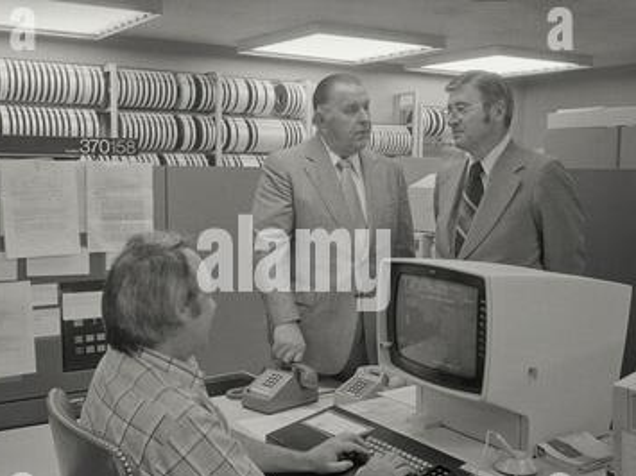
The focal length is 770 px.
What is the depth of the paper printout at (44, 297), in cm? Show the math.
Opposite edges: (31, 295), (58, 295)
True span parallel to the image plane ≈ 7.8 cm
Span in pixels = 58 - 31 = 27 px
Depth = focal length · true span / span in pixels = 770 · 7.8 / 27 = 222.4 cm
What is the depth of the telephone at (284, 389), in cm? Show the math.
Opposite edges: (242, 396), (318, 384)
True span parallel to the image plane ≈ 20.5 cm
Span in pixels = √((318 - 242)² + (396 - 384)²) = 77 px
Depth = focal length · true span / span in pixels = 770 · 20.5 / 77 = 205.0 cm
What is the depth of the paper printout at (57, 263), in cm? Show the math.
Opposite edges: (25, 265), (90, 262)
True span parallel to the image plane ≈ 18.7 cm
Span in pixels = √((90 - 25)² + (265 - 262)²) = 65 px
Depth = focal length · true span / span in pixels = 770 · 18.7 / 65 = 221.5 cm
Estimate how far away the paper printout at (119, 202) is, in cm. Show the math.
Opposite edges: (114, 162), (114, 253)
True span parallel to the image plane ≈ 27.5 cm
Span in pixels = 253 - 162 = 91 px
Depth = focal length · true span / span in pixels = 770 · 27.5 / 91 = 232.7 cm
